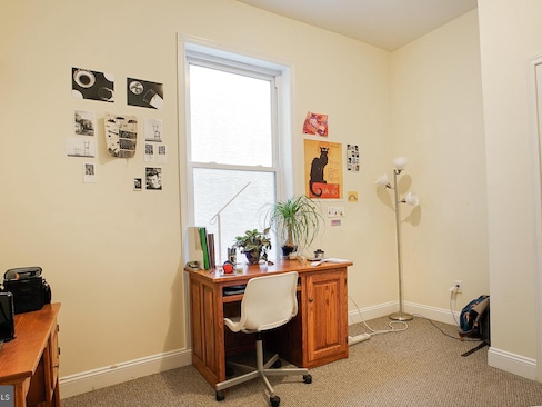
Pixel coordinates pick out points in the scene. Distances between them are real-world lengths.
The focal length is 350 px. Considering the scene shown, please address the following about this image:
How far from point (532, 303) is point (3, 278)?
128 inches

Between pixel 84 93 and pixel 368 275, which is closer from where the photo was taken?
pixel 84 93

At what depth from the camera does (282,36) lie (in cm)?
331

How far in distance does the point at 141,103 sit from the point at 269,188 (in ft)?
4.25

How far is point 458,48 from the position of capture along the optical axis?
3.29m

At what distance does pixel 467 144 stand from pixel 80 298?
3.46 m

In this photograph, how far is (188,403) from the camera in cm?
221

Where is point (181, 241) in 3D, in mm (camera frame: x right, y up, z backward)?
(-683, -298, -2811)

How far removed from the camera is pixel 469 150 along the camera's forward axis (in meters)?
3.22

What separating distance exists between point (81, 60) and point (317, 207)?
2200 mm

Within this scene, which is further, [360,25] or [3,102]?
[360,25]

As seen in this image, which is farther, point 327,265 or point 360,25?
point 360,25

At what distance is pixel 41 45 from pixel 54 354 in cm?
191

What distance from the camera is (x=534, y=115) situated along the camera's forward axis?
218 cm

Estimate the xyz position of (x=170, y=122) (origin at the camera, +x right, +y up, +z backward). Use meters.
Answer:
(-0.76, 0.62, -2.81)

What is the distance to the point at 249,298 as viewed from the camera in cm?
219

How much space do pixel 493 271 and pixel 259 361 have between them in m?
1.78

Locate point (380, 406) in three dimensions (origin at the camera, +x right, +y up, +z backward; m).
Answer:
(0.65, -1.19, -2.02)

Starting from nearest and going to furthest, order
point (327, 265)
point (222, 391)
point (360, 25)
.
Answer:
point (222, 391) → point (327, 265) → point (360, 25)

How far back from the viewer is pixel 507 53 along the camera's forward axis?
2.33 metres

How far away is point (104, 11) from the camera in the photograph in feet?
8.57

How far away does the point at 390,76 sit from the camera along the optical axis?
402 centimetres

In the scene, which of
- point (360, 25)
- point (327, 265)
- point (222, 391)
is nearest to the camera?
point (222, 391)
